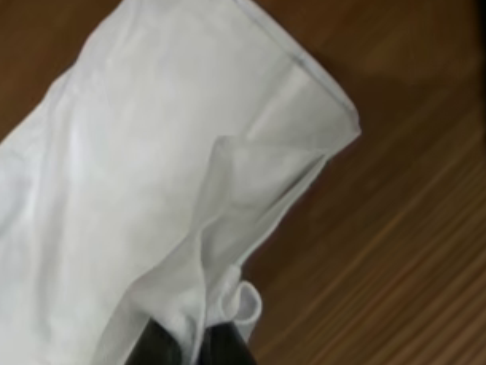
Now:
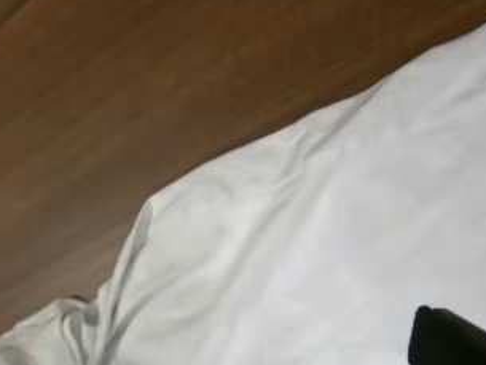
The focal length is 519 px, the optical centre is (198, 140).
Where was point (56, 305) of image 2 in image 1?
out of view
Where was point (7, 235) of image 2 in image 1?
out of view
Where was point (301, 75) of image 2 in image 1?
[42, 66]
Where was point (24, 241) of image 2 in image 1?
out of view
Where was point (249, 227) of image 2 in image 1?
[38, 171]
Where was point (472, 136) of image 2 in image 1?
[136, 58]
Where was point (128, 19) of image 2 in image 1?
out of view
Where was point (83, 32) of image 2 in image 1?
out of view
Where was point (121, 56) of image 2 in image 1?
out of view
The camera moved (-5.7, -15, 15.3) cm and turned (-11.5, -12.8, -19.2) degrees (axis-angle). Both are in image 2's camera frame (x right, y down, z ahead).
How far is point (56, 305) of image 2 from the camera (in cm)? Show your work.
Same point in image 1: out of view, so can't triangulate
Depth by eye ≈ 39.7 cm
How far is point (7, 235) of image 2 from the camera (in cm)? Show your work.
Same point in image 1: out of view, so can't triangulate
Depth by eye ≈ 44.1 cm
